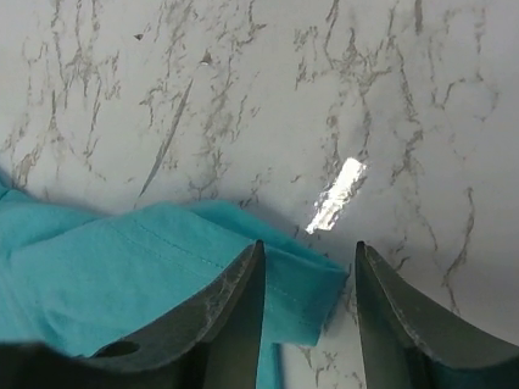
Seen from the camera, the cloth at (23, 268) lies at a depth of 21.1 cm.
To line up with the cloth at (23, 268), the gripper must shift left.
